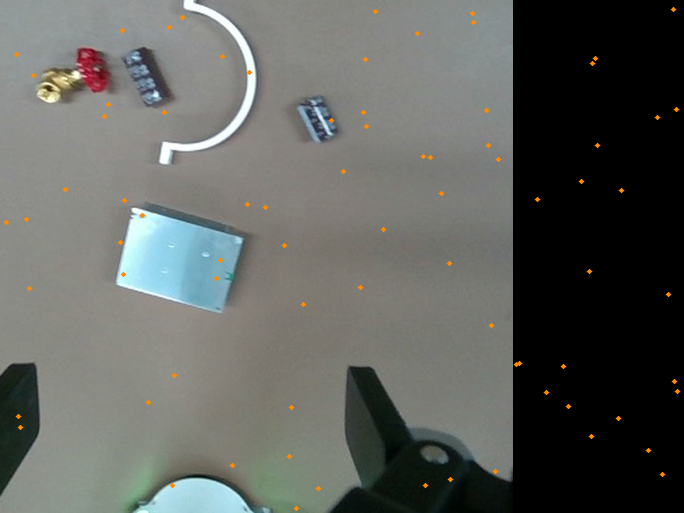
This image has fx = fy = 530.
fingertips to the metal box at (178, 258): 18 inches
